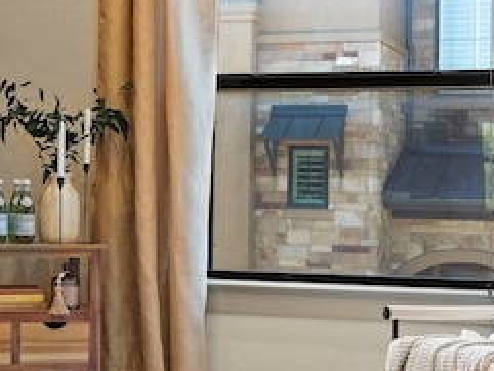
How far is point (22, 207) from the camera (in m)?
4.410
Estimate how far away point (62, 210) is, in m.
4.410
